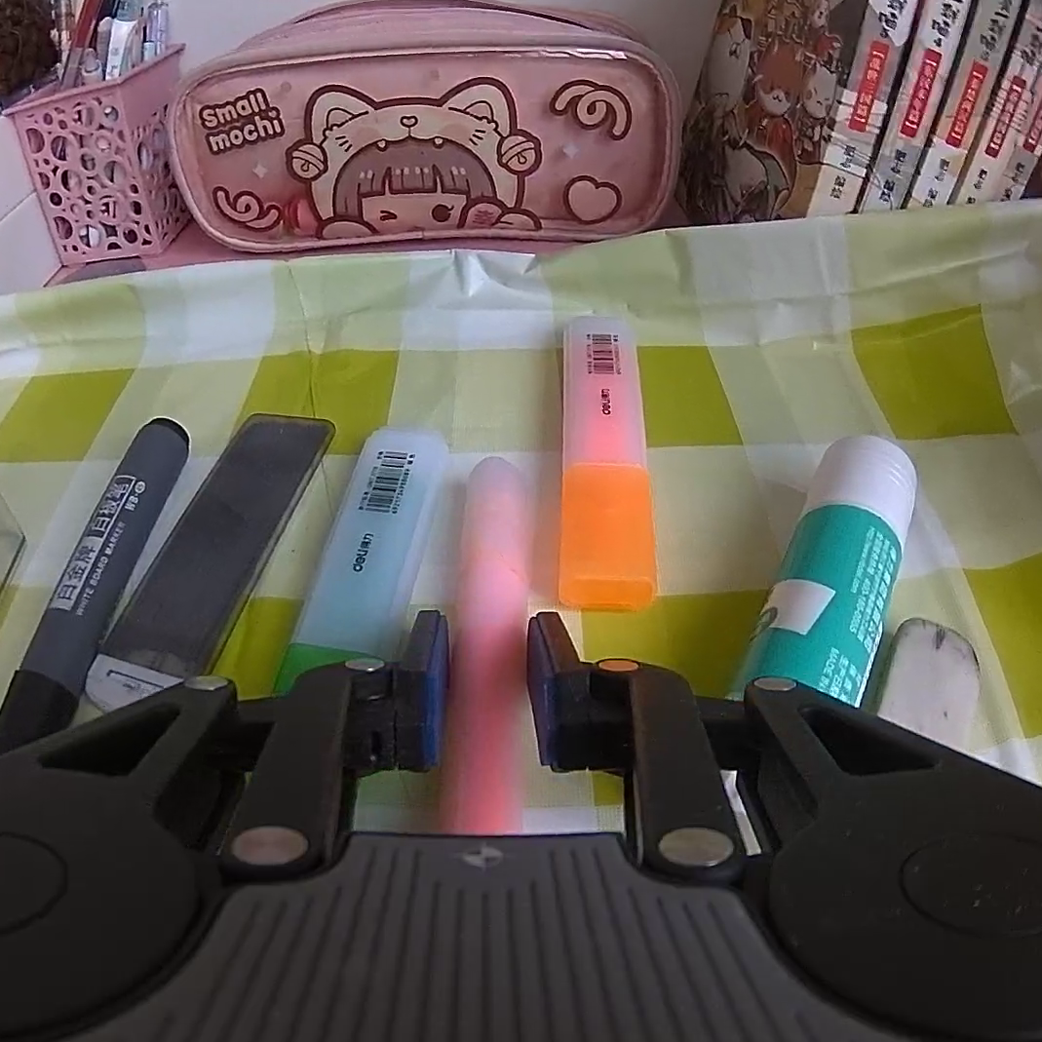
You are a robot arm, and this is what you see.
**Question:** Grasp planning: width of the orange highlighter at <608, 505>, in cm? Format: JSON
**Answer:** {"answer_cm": 2.2}

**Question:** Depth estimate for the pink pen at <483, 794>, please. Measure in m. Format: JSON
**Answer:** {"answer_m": 0.115}

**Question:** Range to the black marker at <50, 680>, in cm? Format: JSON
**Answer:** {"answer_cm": 14.4}

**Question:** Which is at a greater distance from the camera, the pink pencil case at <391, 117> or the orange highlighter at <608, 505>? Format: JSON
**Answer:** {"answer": "pink pencil case"}

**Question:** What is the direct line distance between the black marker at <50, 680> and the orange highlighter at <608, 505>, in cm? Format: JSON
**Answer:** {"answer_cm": 14.4}

